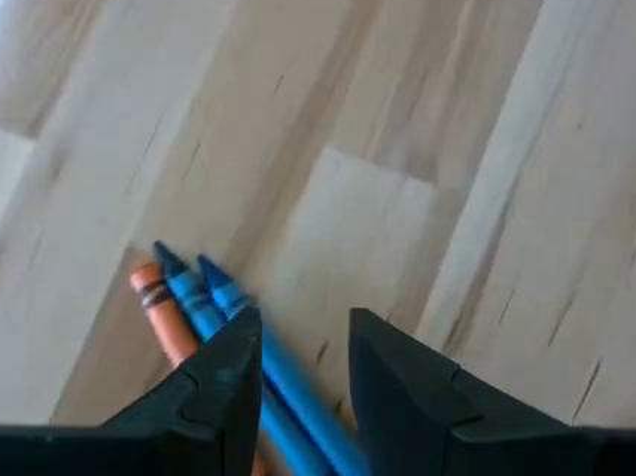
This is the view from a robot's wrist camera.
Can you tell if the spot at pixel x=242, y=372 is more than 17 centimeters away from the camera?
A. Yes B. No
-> B. No
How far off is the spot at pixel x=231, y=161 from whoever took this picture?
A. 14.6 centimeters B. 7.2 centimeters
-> A. 14.6 centimeters
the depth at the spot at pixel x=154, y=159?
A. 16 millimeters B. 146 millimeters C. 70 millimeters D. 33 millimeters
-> B. 146 millimeters
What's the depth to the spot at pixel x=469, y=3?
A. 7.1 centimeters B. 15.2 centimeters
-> B. 15.2 centimeters
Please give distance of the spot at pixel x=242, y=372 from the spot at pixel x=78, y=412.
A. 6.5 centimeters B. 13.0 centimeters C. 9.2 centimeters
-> C. 9.2 centimeters
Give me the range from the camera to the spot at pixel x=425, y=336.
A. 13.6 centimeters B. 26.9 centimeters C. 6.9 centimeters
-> A. 13.6 centimeters
